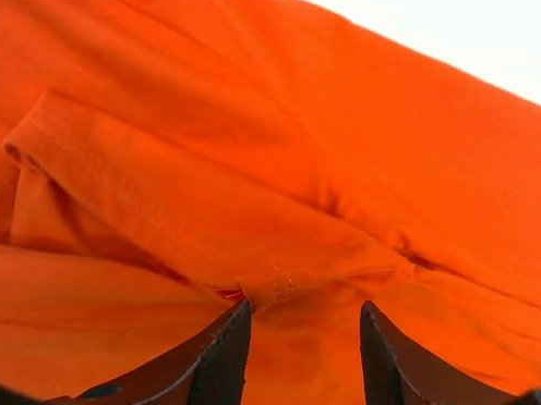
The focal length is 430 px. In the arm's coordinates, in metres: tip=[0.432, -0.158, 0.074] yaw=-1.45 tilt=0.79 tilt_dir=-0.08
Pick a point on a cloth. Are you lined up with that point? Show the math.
Cloth: at (182, 156)
Spot straight below the gripper: (284, 305)
Gap right in the image ≈ -0.043 m
Gap up in the image ≈ 0.066 m
Image right, in the arm's axes = (cos(yaw), sin(yaw)) = (cos(-1.45), sin(-1.45)) = (0.121, -0.993)
Image up, in the arm's axes = (-sin(yaw), cos(yaw)) = (0.993, 0.121)
Move = gap right × image right + gap up × image up = -0.043 × (0.121, -0.993) + 0.066 × (0.993, 0.121) = (0.060, 0.051) m
New position = tip + move = (0.432, -0.158) + (0.060, 0.051) = (0.492, -0.107) m
Length of the move = √(0.060² + 0.051²) = 0.079 m
Lined up (within 0.02 m)? 0.079 ≥ 0.02, so no
